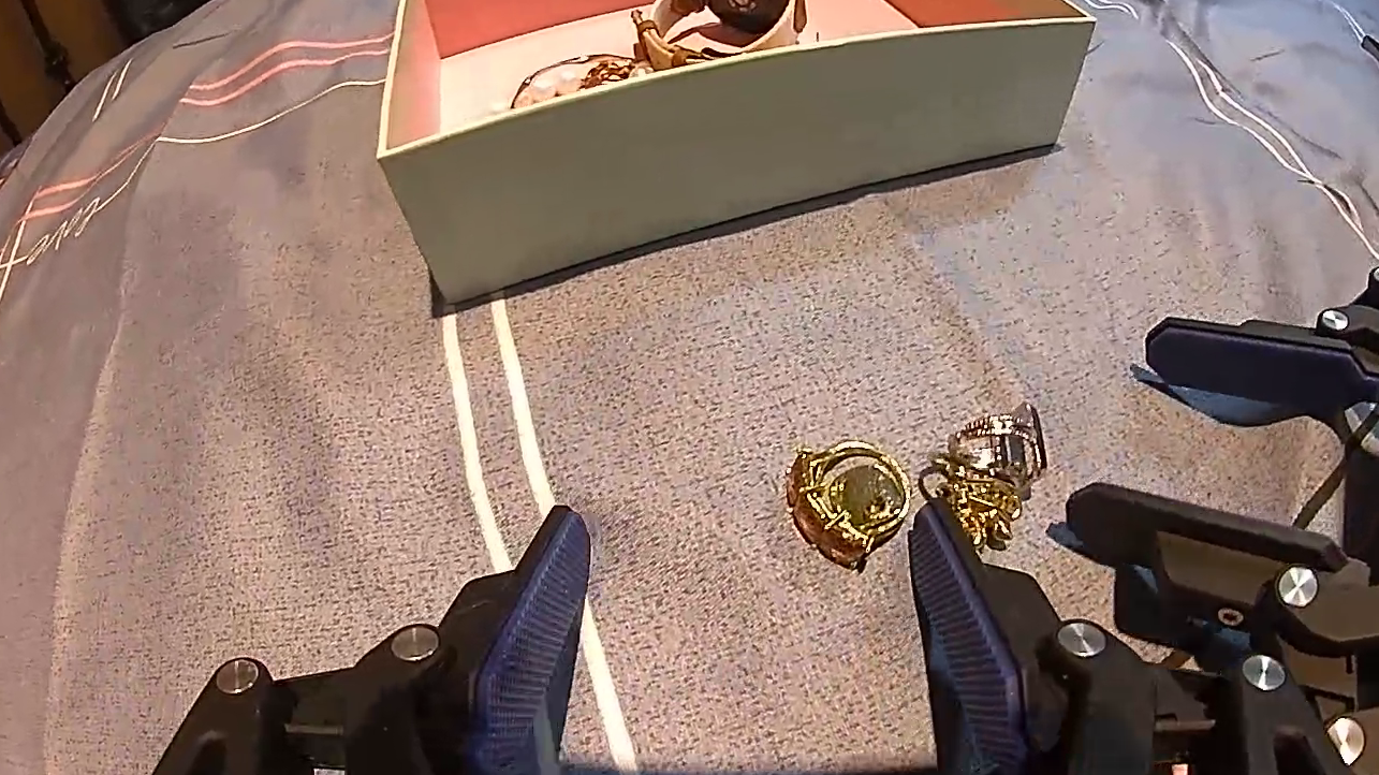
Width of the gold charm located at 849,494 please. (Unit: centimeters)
2.4 centimeters
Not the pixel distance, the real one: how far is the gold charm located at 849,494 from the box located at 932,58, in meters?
0.109 meters
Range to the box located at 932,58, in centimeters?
15.3 centimeters
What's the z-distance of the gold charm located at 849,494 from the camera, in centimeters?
12.2 centimeters
